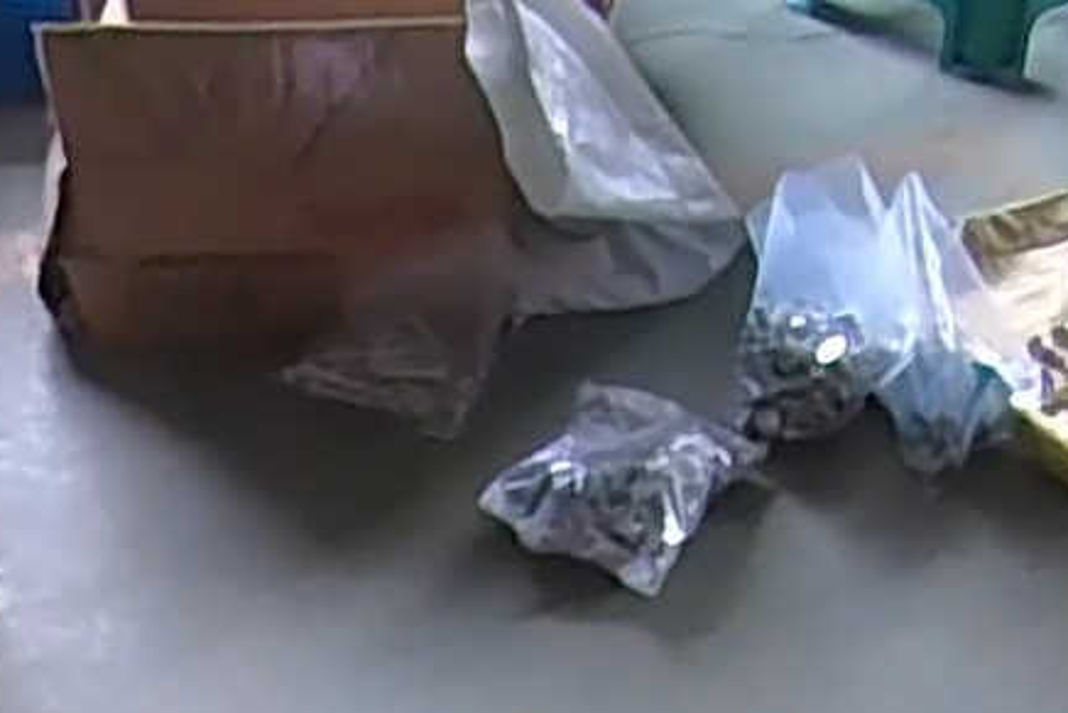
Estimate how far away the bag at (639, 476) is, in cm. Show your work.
Endpoints: (669, 399), (538, 555)
Actual span ≈ 14.8 cm
Apparent span = sqrt((669 - 538)^2 + (555 - 399)^2) = 204 px
Focal length ≈ 1640 px
Distance = focal length * actual span / apparent span = 1640 * 14.8 / 204 = 119.0 cm
